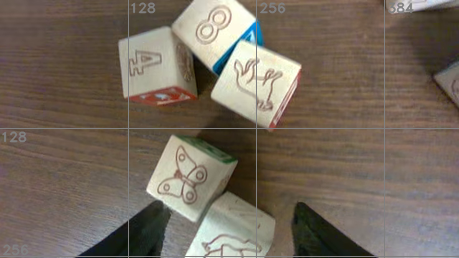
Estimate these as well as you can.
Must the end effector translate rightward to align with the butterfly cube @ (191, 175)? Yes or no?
no
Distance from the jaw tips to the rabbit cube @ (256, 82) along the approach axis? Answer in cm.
3.0 cm
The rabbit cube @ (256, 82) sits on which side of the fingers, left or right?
right
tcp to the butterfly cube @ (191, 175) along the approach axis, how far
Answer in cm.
1.6 cm
